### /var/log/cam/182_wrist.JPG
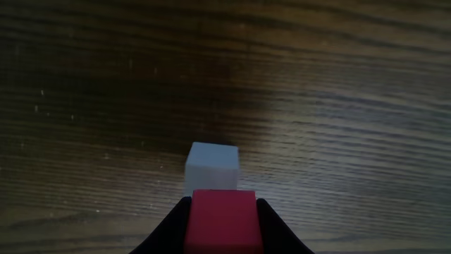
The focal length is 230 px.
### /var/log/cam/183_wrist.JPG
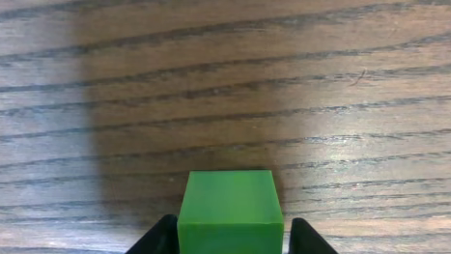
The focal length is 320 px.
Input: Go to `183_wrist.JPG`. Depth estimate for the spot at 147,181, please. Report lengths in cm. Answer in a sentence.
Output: From the lens, the spot at 147,181 is about 10.5 cm away.
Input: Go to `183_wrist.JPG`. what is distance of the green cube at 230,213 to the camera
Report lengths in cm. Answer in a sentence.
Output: The estimated depth of the green cube at 230,213 from the camera is 8.1 cm.
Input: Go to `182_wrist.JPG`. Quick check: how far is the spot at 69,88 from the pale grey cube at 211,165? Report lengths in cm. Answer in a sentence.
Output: The direct distance between the spot at 69,88 and the pale grey cube at 211,165 works out to 8.9 cm.
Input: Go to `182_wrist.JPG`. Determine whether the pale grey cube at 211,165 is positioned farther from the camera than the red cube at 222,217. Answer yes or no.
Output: yes
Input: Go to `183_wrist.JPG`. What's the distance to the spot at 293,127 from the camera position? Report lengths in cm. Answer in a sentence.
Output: From the lens, the spot at 293,127 is about 9.9 cm away.
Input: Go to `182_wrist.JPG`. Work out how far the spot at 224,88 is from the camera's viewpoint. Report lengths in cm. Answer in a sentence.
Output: From the lens, the spot at 224,88 is about 12.2 cm away.
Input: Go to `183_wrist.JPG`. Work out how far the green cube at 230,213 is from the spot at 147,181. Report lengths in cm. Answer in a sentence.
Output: The green cube at 230,213 and the spot at 147,181 sit about 3.7 cm from each other.
